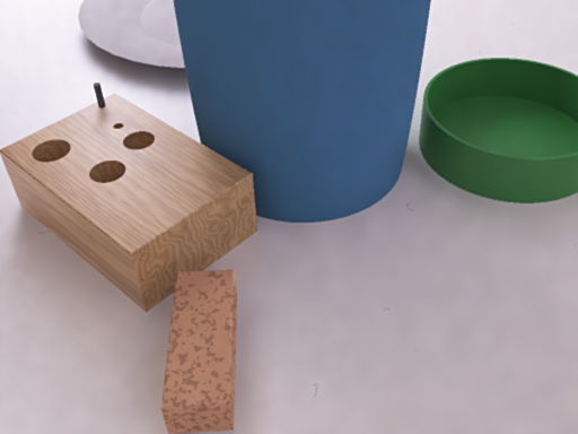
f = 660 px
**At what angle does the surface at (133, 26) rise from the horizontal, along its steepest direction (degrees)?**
19

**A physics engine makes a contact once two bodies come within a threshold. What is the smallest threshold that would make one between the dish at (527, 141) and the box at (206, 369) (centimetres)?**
14.6

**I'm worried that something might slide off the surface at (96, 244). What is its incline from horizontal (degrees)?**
90

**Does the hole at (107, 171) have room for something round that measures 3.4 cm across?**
no

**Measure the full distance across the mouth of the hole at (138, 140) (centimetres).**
1.7

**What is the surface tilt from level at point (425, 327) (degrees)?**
0

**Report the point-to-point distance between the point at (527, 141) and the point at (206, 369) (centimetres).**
25.2

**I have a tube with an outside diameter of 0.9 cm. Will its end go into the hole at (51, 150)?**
yes

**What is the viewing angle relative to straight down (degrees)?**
48

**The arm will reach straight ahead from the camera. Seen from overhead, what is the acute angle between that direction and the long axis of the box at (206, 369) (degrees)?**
1

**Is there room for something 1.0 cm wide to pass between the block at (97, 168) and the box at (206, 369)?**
no

